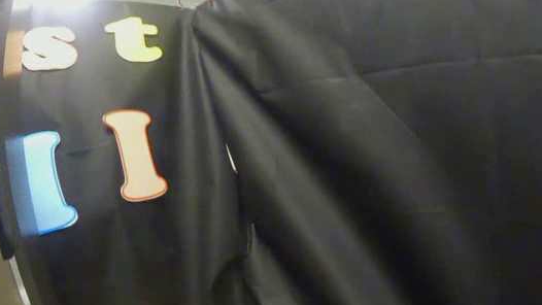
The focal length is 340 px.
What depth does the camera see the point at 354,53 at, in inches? 29.9 inches
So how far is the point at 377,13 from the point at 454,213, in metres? 0.544 metres
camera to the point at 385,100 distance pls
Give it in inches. 27.8 inches
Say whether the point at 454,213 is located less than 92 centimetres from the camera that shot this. yes
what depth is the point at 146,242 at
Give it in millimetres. 824 millimetres
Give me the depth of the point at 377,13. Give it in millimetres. 709 millimetres
